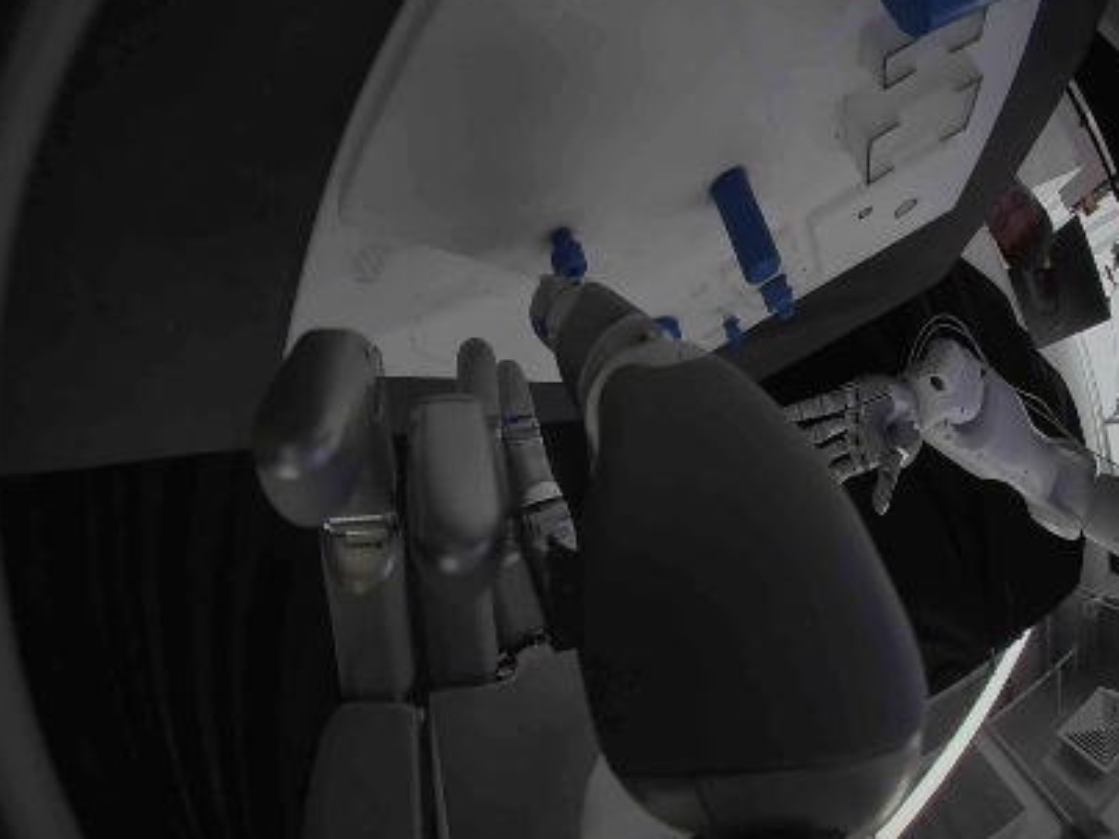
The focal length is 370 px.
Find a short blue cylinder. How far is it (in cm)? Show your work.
Position in the image: (732, 192)
Opposite edges: (724, 172), (766, 277)
Span in the image = √((766 - 724)² + (277 - 172)²) = 113 px
True span ≈ 3.9 cm
Distance from the camera = focal length × true span / span in the image = 370 × 3.9 / 113 = 12.8 cm
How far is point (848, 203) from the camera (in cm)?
19.5
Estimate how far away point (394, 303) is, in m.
0.144
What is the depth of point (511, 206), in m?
0.111
